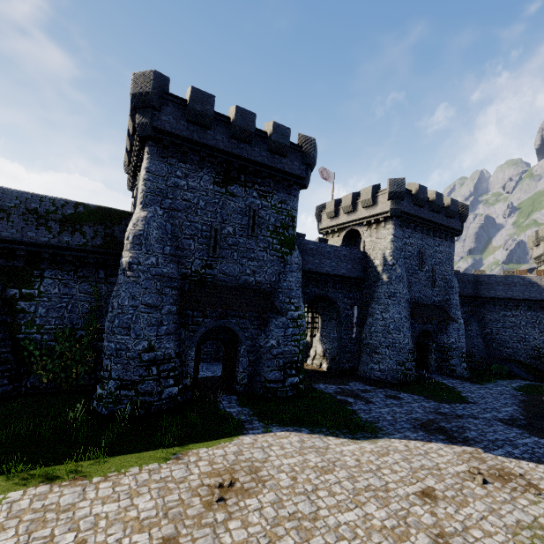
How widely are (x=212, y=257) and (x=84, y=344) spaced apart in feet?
28.1

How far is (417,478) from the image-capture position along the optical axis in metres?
9.25

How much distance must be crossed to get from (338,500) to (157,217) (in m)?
14.1

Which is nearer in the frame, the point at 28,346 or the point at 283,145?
the point at 28,346

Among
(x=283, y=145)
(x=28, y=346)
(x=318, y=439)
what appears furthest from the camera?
(x=283, y=145)

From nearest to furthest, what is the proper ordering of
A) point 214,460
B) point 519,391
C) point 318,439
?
point 214,460, point 318,439, point 519,391

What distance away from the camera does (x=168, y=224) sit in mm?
15264

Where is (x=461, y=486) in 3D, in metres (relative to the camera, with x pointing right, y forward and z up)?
(6.14, 9.00, -6.94)

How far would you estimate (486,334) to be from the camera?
3172 centimetres

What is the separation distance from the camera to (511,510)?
802 cm

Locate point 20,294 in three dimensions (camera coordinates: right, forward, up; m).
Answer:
(-12.96, 14.70, -1.14)

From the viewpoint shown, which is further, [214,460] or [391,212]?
[391,212]

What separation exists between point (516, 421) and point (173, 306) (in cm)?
2030

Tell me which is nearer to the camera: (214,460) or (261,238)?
(214,460)

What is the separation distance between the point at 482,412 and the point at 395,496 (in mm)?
12677

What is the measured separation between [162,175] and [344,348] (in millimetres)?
20231

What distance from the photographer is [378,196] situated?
2583 centimetres

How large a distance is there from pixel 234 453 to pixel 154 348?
6.44 metres

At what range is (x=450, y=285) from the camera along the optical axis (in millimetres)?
28255

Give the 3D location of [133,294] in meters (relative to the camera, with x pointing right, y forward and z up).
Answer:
(-6.74, 13.82, -1.12)

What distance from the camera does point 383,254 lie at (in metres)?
25.2

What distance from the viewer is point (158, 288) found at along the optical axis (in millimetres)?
14370

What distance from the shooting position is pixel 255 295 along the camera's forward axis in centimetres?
1728
